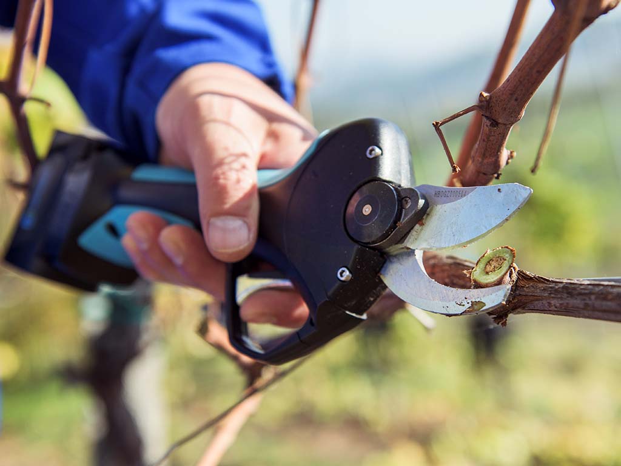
> how much further is the spot at 181,176 than the black tool body near 292,227 from the cam
I need it in mm. Roughly is fine.
82
> The curved cutting blade near 464,213 and the black tool body near 292,227: distance? I need it in mm. Roughly is fine.
100
> Estimate, in the real 3D scene, the distance from the spot at 181,176 to the spot at 279,258. I need it in mm. Roughly is fine.
103
> Taking 200 mm as the threshold, is the curved cutting blade near 464,213 beyond it from the camera?
Yes.
> camera to the spot at 256,192 distance pls
I need it in mm. Roughly is fine.
447
> Along the viewing direction, how far away is the spot at 401,174? I need it in mm. Roughly is fine.
395
